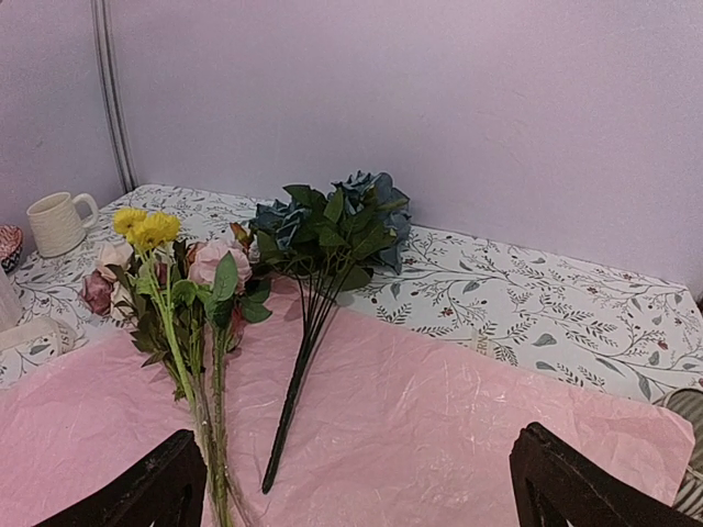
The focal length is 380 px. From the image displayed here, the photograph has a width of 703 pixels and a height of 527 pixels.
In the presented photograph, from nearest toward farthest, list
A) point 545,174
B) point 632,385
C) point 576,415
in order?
point 576,415
point 632,385
point 545,174

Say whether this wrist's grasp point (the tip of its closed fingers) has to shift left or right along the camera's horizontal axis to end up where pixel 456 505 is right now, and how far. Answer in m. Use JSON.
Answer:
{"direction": "right", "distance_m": 0.074}

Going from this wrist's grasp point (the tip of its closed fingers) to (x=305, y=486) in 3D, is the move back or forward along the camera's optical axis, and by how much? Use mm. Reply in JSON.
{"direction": "forward", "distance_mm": 148}

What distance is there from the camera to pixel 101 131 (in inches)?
26.34

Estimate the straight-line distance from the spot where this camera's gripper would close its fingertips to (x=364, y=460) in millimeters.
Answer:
193

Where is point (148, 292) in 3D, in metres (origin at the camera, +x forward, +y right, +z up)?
(0.378, -0.231, -0.035)

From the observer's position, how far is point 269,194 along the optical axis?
65.4 centimetres

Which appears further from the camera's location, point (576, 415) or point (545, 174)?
point (545, 174)

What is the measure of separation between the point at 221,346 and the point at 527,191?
0.439 metres

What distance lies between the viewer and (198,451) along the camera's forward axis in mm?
94

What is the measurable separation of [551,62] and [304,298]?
428 millimetres

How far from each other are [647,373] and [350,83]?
1.755 feet

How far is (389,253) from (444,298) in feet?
0.295

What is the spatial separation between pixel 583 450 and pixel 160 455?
26.8 centimetres

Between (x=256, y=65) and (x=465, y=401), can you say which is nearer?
(x=465, y=401)

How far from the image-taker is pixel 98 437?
0.252 meters

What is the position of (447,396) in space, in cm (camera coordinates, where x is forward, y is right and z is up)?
(28.3, 7.6, -11.0)

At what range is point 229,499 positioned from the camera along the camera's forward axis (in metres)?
0.228

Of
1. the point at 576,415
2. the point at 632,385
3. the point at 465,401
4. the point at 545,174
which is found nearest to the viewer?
the point at 576,415

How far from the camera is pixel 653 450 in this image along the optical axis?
17.3 cm

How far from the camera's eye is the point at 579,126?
40.6cm

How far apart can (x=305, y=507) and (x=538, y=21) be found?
0.559 metres

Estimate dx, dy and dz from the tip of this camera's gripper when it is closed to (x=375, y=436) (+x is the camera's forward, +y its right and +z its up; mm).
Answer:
(183, 16, -87)

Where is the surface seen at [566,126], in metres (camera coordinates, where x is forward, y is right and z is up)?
(0.414, 0.279, 0.177)

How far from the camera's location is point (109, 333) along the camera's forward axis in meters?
0.371

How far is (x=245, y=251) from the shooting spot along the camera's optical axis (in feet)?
1.469
